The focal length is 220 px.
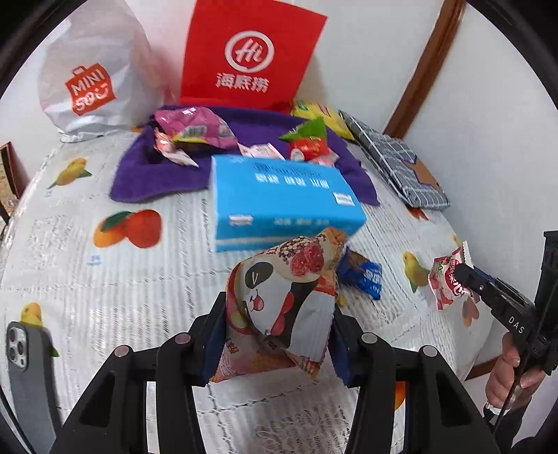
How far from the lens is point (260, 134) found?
358 mm

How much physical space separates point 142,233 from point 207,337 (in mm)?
164

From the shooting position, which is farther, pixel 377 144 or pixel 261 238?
pixel 377 144

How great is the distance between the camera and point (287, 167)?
211mm

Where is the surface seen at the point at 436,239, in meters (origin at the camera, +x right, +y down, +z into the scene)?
(0.324, -0.007, 0.342)

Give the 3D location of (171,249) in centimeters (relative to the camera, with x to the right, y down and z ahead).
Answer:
(-9.9, 0.7, 18.9)

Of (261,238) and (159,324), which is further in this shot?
(261,238)

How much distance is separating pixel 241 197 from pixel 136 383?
5.91 inches

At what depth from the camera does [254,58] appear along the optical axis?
10.60 inches

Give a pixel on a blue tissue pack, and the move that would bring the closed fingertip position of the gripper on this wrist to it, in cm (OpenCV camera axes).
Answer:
(283,198), offset (0.7, -7.3, 5.4)

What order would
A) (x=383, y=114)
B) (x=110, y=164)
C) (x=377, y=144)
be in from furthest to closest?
(x=383, y=114) → (x=377, y=144) → (x=110, y=164)

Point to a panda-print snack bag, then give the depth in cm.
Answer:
(279, 307), 8.1 cm

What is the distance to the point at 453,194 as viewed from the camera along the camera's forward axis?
18.13 inches

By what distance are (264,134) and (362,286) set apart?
30.8cm

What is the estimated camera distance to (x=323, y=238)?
0.091m

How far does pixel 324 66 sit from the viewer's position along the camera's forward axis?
1.338 feet

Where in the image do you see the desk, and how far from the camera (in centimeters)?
[105, 279], 14.9 centimeters

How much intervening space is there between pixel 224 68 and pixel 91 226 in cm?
32.5

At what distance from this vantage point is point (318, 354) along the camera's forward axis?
0.078 m

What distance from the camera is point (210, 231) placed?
8.40 inches
